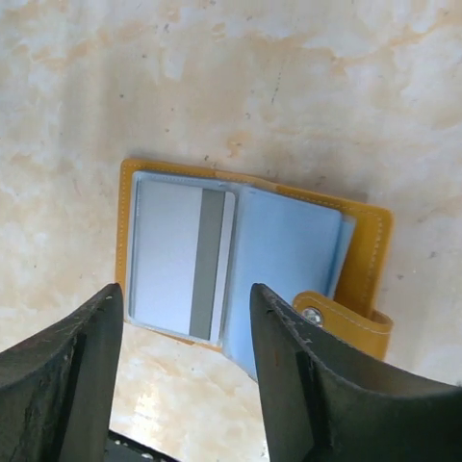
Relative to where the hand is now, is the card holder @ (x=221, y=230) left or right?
right

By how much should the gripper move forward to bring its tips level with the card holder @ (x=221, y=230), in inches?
2.5in

